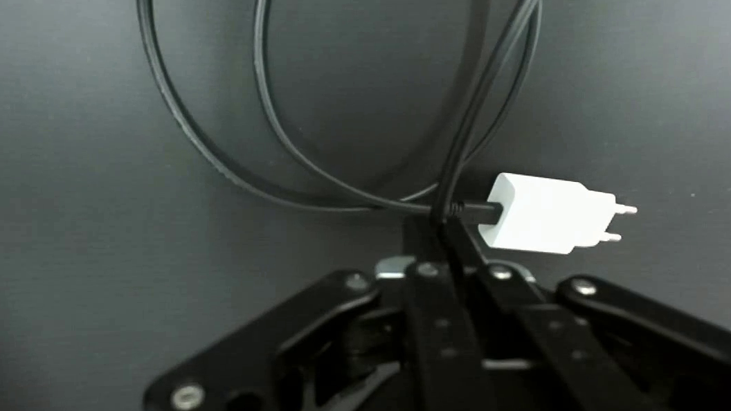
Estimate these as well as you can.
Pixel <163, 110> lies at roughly 23.0 cm from the camera.
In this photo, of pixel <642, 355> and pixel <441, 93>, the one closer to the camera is pixel <642, 355>.
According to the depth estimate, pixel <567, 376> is 8.7 cm from the camera.
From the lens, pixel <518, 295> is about 11.9 cm away.
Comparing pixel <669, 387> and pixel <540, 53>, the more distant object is pixel <540, 53>.
